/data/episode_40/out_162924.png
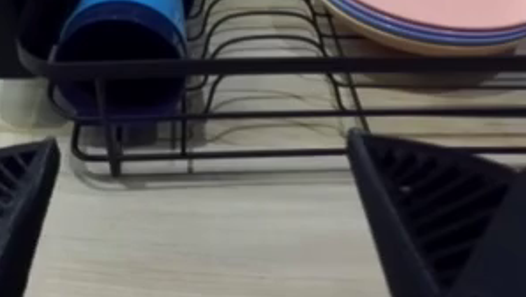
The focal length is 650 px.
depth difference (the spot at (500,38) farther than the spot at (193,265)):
0.071 metres
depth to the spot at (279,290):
0.335 metres
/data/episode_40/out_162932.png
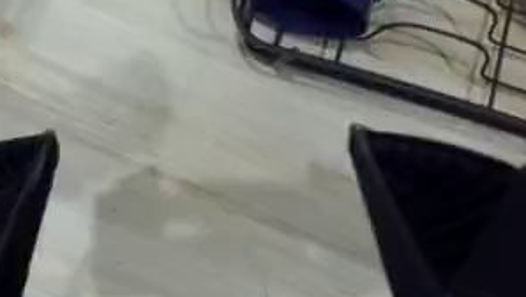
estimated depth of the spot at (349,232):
0.453 metres
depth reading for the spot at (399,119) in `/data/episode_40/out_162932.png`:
0.463 metres
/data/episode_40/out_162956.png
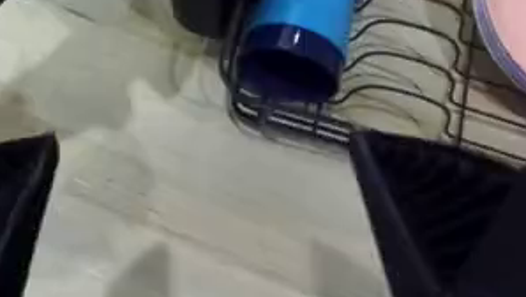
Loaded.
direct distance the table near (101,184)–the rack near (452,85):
0.290 metres
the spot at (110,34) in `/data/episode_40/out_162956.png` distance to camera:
0.504 metres
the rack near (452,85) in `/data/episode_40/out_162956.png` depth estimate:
0.539 metres
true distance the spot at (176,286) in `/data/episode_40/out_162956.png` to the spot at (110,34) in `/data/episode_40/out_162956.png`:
0.202 metres
